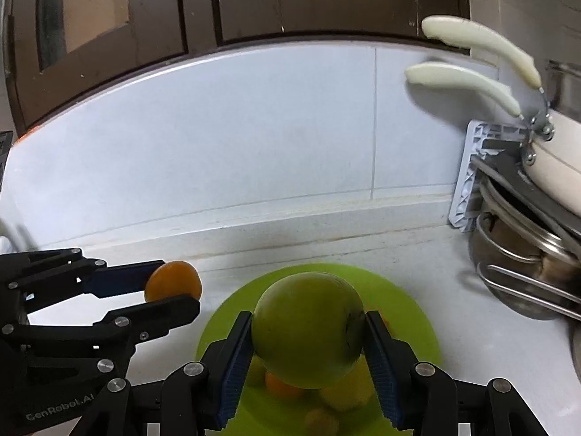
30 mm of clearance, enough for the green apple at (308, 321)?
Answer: No.
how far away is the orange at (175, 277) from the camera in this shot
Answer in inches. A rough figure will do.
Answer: Around 6 in.
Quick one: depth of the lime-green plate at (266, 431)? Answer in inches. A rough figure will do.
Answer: The depth is 7 in.
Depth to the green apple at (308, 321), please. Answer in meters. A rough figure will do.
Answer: Approximately 0.09 m.
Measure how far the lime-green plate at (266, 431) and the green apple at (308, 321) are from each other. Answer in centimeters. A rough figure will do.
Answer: Best guess: 15 cm.
